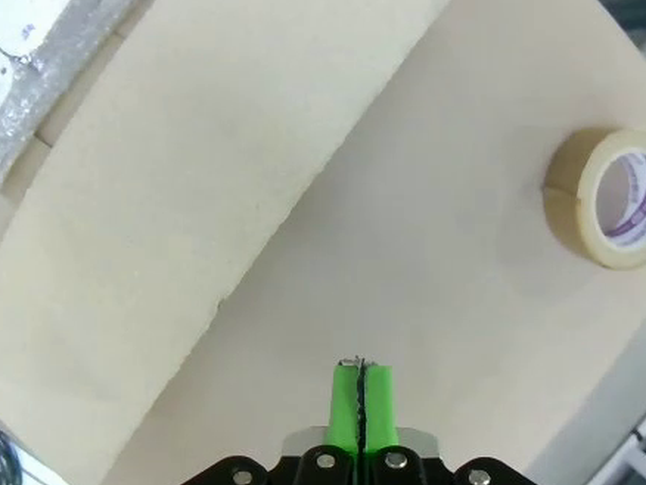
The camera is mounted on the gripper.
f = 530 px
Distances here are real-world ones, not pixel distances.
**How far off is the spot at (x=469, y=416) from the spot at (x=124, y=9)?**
approx. 396 millimetres

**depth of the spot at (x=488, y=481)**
approx. 94 millimetres

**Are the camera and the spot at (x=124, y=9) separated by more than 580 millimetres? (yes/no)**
no

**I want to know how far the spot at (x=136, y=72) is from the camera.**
approx. 233 millimetres

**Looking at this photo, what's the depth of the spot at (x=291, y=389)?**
approx. 377 millimetres

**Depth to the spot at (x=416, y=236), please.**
approx. 371 millimetres

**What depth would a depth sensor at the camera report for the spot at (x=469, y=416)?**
approx. 394 millimetres

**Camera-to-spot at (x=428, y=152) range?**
approx. 364 millimetres

